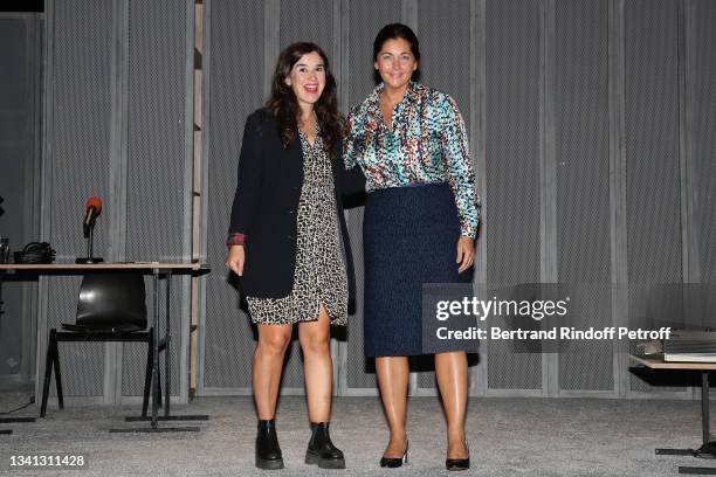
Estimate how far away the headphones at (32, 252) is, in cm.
429.7
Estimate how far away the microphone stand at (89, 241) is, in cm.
447.3
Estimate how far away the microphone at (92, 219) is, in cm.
446.9
